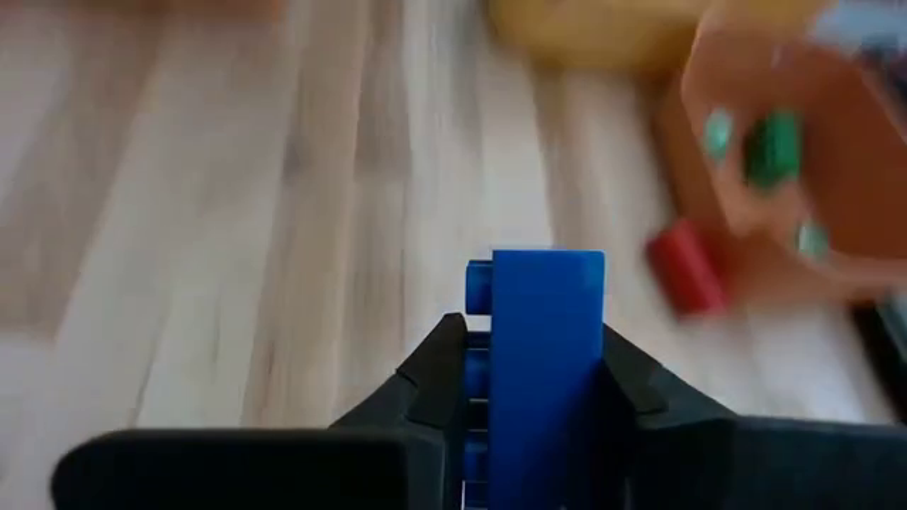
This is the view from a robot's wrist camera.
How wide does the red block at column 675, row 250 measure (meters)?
about 0.032 m
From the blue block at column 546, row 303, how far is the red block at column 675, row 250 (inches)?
about 9.8 in
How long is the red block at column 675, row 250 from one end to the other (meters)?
about 0.057 m
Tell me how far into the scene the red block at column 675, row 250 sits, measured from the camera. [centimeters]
about 29.4 cm
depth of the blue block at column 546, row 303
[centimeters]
about 7.7 cm
